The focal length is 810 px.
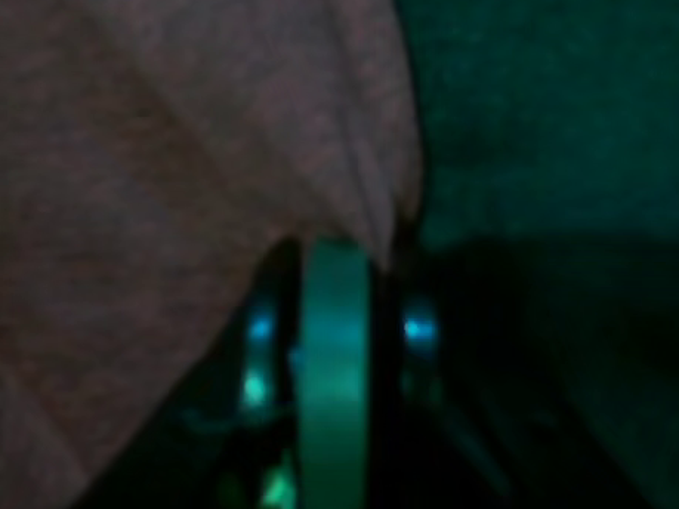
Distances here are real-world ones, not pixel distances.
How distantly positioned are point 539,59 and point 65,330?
0.082 metres

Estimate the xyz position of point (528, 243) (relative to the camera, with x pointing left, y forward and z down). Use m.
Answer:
(-0.027, 0.117, -0.001)

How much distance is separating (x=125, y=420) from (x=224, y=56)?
58 millimetres

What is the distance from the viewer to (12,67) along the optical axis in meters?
0.127

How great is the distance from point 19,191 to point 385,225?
2.30 inches

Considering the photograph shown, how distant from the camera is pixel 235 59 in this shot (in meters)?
0.115

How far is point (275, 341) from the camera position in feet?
0.299

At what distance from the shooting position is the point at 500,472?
0.072m

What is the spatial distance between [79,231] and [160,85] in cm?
2.6

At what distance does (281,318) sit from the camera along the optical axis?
9.5 centimetres

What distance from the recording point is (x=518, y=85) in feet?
0.377

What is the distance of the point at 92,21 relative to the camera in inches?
4.84

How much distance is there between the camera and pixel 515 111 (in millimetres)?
116

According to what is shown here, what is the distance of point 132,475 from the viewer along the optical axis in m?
0.073

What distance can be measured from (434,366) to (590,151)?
0.145ft

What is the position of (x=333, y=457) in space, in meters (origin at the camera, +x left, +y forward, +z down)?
(0.001, 0.087, 0.022)

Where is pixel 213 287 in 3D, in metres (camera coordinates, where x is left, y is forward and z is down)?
(0.019, 0.123, 0.005)
